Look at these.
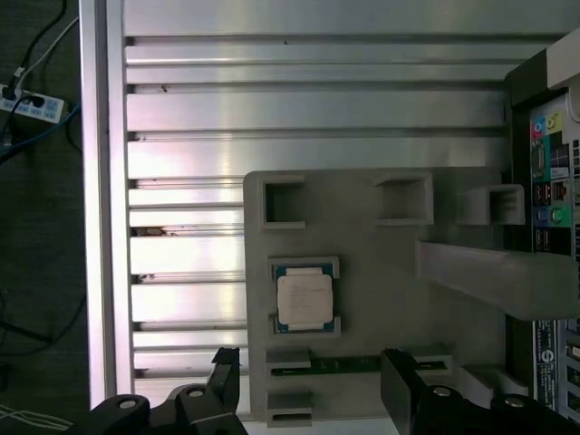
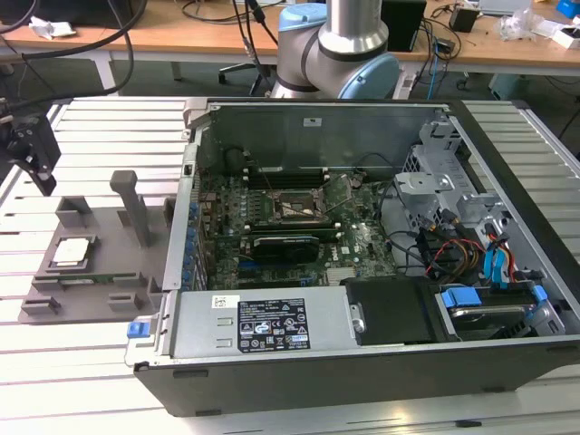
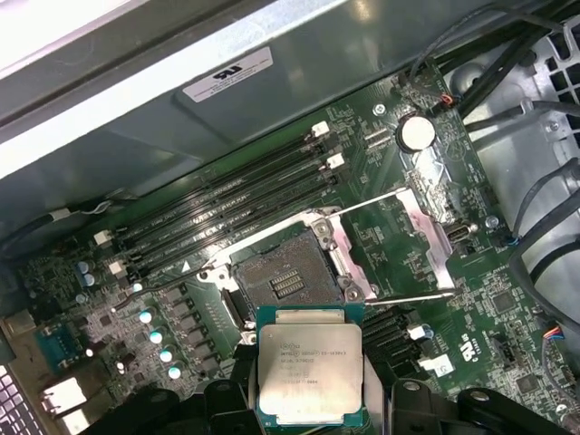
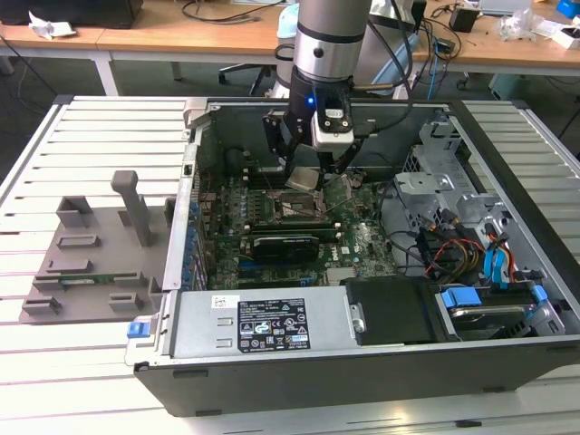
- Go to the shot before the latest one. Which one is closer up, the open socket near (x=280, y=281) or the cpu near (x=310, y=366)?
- the cpu
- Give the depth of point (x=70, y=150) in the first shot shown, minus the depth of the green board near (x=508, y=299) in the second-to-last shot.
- 33.8 in
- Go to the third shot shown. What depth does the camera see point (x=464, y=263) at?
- approx. 9.1 in
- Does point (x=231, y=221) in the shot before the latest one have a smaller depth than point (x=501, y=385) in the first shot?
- yes
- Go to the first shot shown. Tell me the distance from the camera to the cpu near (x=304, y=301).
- approx. 11.0 in
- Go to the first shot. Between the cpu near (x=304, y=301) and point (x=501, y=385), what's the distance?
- approx. 6.7 in
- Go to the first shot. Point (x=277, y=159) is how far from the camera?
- approx. 11.8 in
